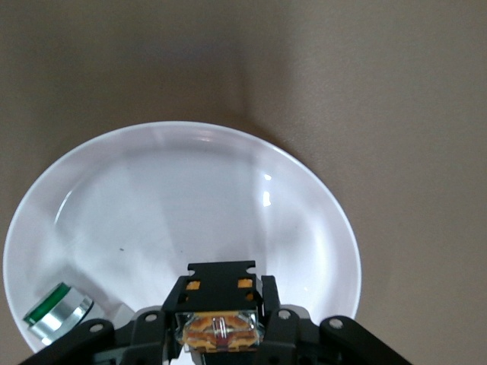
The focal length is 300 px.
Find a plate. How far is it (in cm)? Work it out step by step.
Position in the image: (149, 199)
Opposite edges: (5, 245), (343, 212)
Size in pixels = √((343 - 5)² + (245 - 212)²) = 340 px
Physical size ≈ 16.8 cm
Depth = focal length × physical size / size in pixels = 300 × 16.8 / 340 = 14.8 cm
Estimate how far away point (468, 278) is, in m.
0.180
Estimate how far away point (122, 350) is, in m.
0.104
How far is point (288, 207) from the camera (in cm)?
15.4
